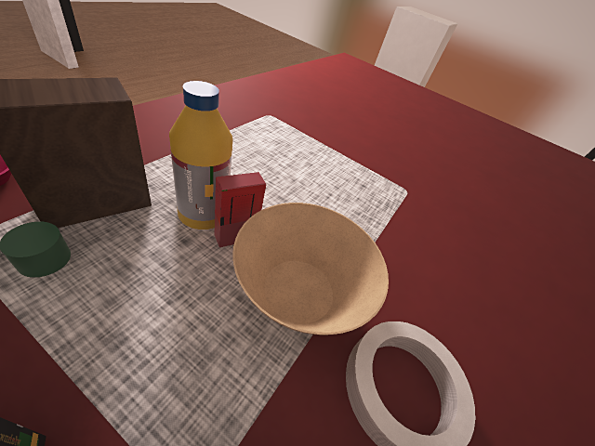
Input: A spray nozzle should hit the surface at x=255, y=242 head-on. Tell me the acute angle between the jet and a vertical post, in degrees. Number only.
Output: 60
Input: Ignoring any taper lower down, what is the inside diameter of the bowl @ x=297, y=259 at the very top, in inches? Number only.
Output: 5.6
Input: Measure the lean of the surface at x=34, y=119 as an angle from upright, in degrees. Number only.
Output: 0
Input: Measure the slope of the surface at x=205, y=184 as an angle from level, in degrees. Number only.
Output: 90
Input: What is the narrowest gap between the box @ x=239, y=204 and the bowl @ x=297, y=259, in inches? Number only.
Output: 0.3
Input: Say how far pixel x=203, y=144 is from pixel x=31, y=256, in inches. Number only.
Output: 6.7
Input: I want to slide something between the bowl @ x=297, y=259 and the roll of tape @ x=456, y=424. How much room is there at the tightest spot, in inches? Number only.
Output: 0.8
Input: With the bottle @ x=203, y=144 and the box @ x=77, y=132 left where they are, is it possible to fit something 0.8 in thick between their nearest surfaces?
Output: yes
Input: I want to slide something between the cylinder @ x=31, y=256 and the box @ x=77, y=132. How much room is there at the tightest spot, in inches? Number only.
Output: 0.6
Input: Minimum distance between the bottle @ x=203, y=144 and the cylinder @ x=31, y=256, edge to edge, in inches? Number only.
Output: 4.2
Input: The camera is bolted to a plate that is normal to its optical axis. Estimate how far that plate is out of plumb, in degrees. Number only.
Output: 44
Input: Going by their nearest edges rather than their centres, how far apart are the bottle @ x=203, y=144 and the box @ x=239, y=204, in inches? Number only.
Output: 0.4
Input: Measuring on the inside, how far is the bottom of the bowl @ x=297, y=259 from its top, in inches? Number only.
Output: 2.3
